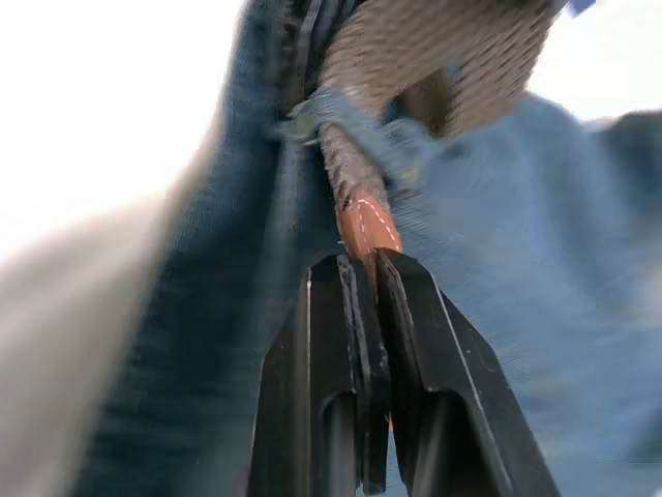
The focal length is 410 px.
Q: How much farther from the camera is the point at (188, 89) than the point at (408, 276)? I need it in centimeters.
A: 9.8
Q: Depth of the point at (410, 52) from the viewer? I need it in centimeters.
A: 13.9
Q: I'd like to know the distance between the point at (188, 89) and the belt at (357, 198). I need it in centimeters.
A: 11.4
